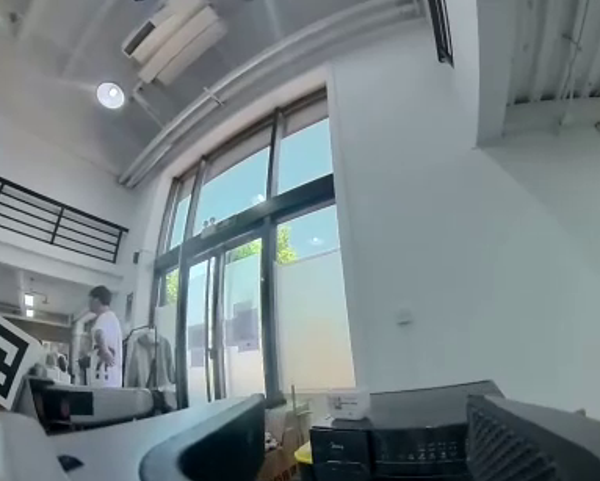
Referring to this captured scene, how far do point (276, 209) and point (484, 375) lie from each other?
2524 mm

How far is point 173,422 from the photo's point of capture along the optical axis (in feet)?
0.19

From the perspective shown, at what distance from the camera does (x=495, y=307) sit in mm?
1029

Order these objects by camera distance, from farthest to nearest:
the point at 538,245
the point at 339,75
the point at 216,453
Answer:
the point at 339,75
the point at 538,245
the point at 216,453

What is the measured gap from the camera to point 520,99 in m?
1.26

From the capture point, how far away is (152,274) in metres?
4.25

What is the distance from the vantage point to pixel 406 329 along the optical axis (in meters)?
1.29

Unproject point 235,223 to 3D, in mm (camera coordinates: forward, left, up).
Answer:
(3132, 823, 228)

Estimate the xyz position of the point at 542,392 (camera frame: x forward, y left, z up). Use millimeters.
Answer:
(681, -1301, -801)

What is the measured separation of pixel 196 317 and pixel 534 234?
3.73 m

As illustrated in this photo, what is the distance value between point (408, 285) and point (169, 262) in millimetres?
3886

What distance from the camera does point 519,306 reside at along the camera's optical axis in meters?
0.95

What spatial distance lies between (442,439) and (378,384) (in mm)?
989

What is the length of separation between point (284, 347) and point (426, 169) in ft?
6.58

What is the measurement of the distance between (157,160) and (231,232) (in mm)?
3080

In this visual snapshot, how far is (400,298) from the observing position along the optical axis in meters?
1.39

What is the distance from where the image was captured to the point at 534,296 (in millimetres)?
912

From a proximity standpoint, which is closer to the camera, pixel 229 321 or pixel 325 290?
pixel 325 290

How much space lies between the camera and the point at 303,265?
7.834 feet

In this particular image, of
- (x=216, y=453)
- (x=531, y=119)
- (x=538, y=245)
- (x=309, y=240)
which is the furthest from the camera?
(x=309, y=240)

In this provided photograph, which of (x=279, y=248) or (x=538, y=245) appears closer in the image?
(x=538, y=245)

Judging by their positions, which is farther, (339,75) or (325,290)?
(339,75)

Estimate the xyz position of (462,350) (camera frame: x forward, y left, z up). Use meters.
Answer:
(1.051, -0.927, -0.621)
